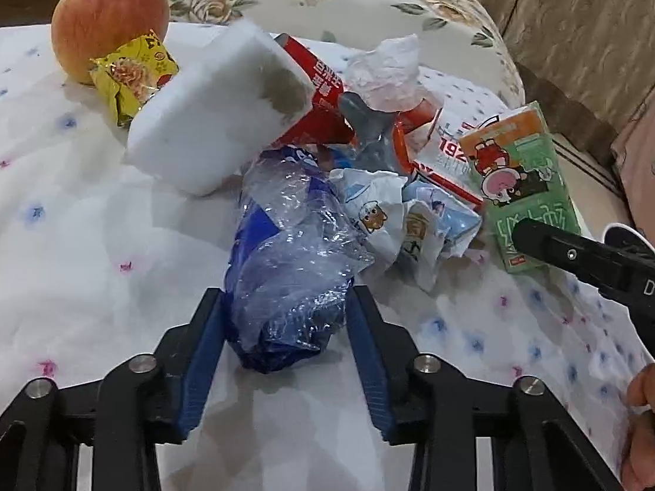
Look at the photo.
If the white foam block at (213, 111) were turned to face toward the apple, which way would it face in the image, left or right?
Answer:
Left.
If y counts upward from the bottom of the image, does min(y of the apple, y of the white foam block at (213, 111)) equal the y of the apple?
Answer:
No.
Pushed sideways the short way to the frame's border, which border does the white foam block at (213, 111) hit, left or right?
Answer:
Left.
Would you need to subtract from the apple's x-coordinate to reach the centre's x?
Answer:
No.
